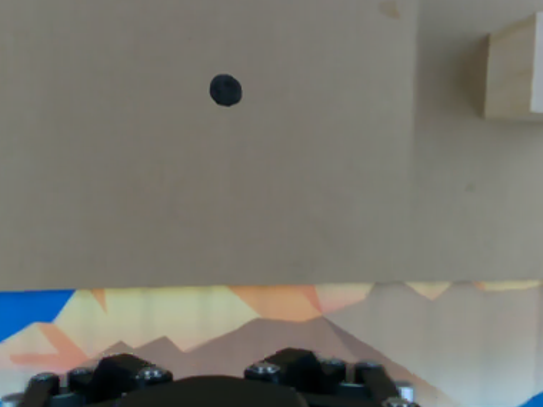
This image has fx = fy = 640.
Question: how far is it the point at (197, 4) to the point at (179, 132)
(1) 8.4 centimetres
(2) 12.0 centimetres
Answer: (1) 8.4 centimetres

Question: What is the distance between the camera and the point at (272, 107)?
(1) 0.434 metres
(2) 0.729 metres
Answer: (1) 0.434 metres

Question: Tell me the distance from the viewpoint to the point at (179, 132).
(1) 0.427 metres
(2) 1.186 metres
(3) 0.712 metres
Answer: (1) 0.427 metres

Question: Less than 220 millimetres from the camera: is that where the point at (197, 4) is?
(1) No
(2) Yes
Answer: (1) No

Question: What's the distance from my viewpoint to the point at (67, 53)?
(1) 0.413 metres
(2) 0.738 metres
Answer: (1) 0.413 metres

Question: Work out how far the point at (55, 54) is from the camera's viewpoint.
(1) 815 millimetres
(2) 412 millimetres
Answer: (2) 412 millimetres

